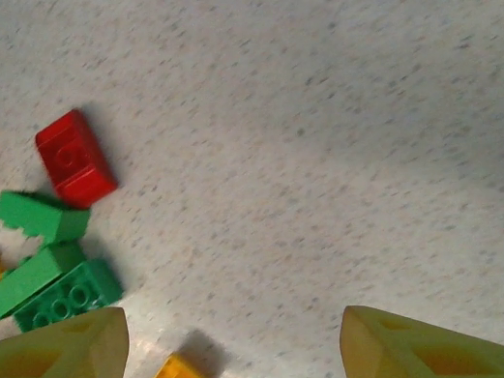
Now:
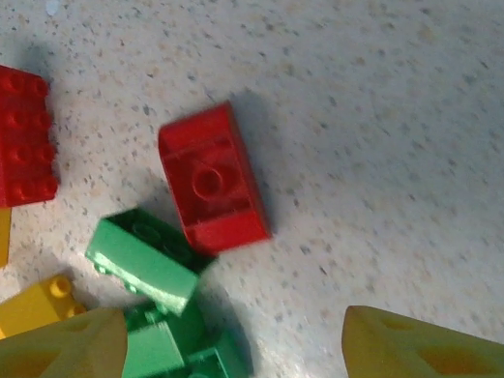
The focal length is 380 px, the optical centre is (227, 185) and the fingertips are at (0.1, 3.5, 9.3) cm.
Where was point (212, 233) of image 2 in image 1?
[73, 187]
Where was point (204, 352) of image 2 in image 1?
[76, 266]
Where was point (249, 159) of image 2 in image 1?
[97, 141]
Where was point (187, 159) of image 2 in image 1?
[54, 146]
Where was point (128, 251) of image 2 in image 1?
[22, 210]
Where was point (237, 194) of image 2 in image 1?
[85, 160]
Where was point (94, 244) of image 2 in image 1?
out of view
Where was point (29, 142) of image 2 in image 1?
out of view
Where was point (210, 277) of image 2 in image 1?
[88, 226]
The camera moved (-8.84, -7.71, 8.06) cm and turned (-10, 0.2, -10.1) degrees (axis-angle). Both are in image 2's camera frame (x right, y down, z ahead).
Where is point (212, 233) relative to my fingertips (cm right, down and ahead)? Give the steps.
Match in image 1: (73, 187)
Lens distortion: small
Corrected for the turn = (73, 187) rotated by (10, -0.2, 10.1) degrees = (76, 92)
Shift in y = 92 − 233 = -141 px
Pixels from centre = 92 − 185 = -93 px
Depth = (focal length × move down − pixels from centre × move ahead) ÷ shift = (380 × (-7.71) − (-93) × 8.06) ÷ (-141) = (-2929.8 − (-749.58)) ÷ (-141) = -2180.22 ÷ (-141) = 15.5 cm
Right of the camera = (x − centre x) × depth ÷ focal length = (212 − 227) × 15.5 ÷ 380 = -0.6 cm
Down from the camera = (y − centre y) × depth ÷ focal length = (233 − 185) × 15.5 ÷ 380 = 2.0 cm
From the fingertips = (right, down, depth) − fingertips = (-0.6, 2.0, 15.5) − (0.1, 3.5, 9.3) = (-0.7, -1.5, 6.2) cm
If I closed now, would that point be between the fingertips? no
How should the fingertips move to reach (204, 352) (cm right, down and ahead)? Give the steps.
Match in image 1: (76, 266)
Lens distortion: small
Corrected for the turn = (76, 266) rotated by (10, -0.2, 10.1) degrees = (71, 172)
Shift in y = 172 − 352 = -180 px
Pixels from centre = 172 − 185 = -13 px
Depth = (focal length × move down − pixels from centre × move ahead) ÷ shift = (380 × (-7.71) − (-13) × 8.06) ÷ (-180) = (-2929.8 − (-104.78)) ÷ (-180) = -2825.02 ÷ (-180) = 15.7 cm
Right of the camera = (x − centre x) × depth ÷ focal length = (204 − 227) × 15.7 ÷ 380 = -1.0 cm
Down from the camera = (y − centre y) × depth ÷ focal length = (352 − 185) × 15.7 ÷ 380 = 6.9 cm
From the fingertips = (right, down, depth) − fingertips = (-1.0, 6.9, 15.7) − (0.1, 3.5, 9.3) = (-1.1, 3.4, 6.4) cm
If I closed now, would that point be between the fingertips? no
